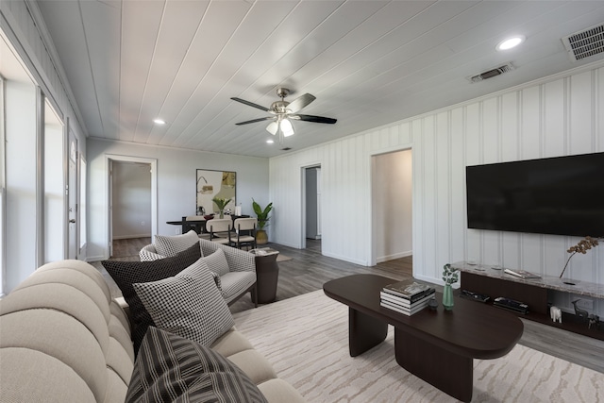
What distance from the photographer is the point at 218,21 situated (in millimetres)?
1750

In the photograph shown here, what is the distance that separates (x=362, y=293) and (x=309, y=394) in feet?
2.47

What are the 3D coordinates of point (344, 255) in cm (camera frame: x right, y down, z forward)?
(86, 108, 496)

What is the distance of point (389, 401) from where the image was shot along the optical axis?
1487mm

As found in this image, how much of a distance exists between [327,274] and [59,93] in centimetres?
397

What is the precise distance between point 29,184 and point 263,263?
2001 mm

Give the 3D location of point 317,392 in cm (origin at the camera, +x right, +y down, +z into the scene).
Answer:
(10, 120, 156)

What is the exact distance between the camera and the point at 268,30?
185 cm

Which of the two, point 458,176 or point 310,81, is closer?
point 310,81

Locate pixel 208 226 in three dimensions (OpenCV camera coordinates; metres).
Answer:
(-1.67, 0.45, 4.40)

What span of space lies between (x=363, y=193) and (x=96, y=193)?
17.3 feet

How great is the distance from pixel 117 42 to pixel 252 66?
1.07m

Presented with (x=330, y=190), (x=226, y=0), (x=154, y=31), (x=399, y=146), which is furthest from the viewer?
(x=330, y=190)

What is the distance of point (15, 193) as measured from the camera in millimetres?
1742

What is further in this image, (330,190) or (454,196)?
(330,190)

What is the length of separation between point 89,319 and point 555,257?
12.3 ft

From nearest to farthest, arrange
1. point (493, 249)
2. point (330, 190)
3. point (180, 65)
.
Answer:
1. point (180, 65)
2. point (493, 249)
3. point (330, 190)

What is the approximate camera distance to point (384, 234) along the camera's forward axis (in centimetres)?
491

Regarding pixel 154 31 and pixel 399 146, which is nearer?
pixel 154 31

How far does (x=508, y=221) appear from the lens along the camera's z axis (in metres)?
2.83

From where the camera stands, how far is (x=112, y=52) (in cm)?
212

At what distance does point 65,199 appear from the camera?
9.05 feet

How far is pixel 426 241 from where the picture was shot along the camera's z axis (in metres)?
3.65
